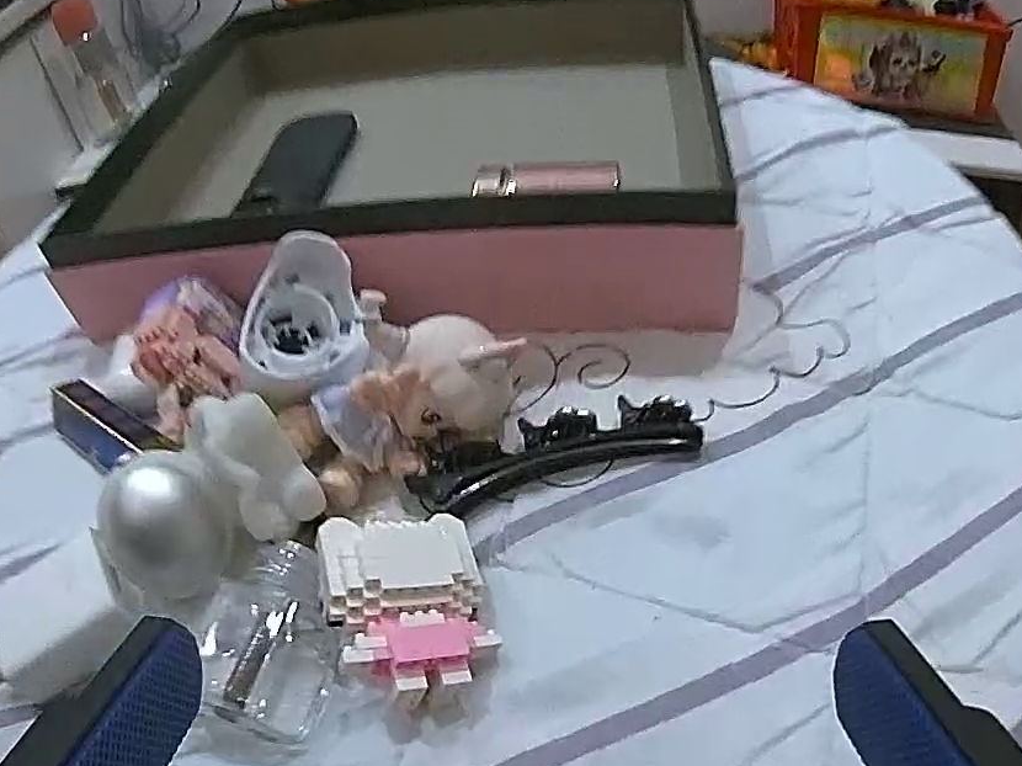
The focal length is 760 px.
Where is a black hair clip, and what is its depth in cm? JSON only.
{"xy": [462, 477], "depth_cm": 23.5}
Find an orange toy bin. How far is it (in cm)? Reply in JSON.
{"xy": [899, 59], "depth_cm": 86.6}
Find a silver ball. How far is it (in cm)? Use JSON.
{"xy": [160, 521], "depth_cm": 20.7}
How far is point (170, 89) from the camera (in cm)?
35.8
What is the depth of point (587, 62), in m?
0.409
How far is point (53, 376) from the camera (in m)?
0.302
